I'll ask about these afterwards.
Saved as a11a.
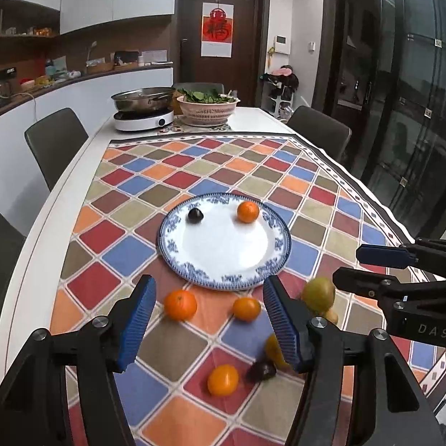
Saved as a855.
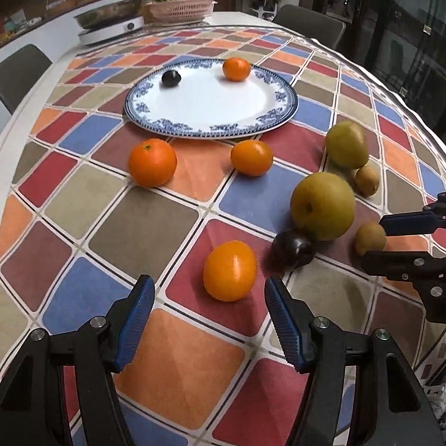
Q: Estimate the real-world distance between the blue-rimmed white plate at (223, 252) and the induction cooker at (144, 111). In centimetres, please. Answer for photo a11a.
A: About 65.5 cm apart.
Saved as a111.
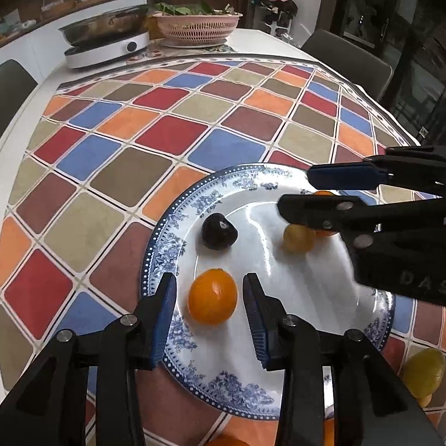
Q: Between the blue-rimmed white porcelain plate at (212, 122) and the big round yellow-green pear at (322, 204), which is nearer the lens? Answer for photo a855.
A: The big round yellow-green pear is closest.
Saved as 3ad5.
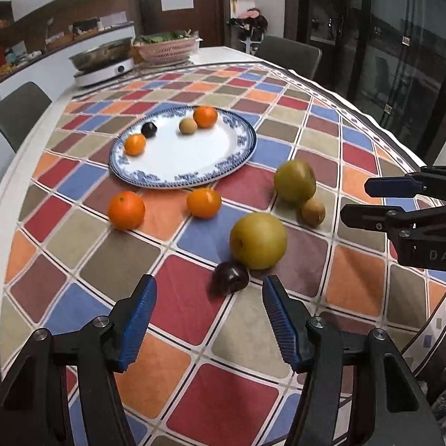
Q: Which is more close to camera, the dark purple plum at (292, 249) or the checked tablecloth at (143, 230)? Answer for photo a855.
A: The dark purple plum, I think.
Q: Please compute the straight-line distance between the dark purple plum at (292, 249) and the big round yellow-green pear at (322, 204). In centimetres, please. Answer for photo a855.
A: My estimate is 3.3 cm.
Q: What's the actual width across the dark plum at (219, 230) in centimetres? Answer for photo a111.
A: About 2.7 cm across.
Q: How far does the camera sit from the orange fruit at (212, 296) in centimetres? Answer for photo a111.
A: About 12.2 cm from the camera.
